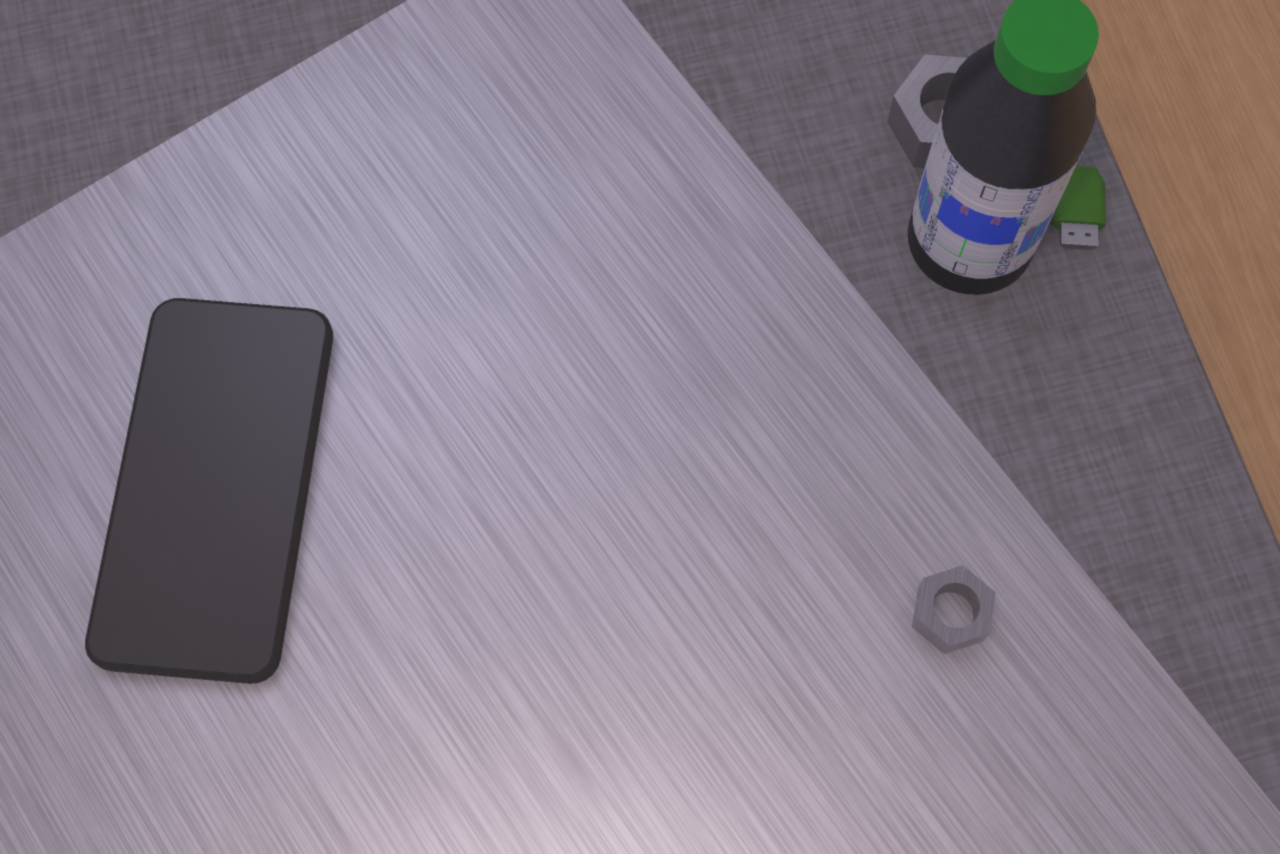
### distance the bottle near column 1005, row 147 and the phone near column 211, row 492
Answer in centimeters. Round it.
Approx. 30 cm.

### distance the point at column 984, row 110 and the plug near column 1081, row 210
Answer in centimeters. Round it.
Approx. 12 cm.

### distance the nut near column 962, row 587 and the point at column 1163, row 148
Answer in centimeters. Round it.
Approx. 107 cm.

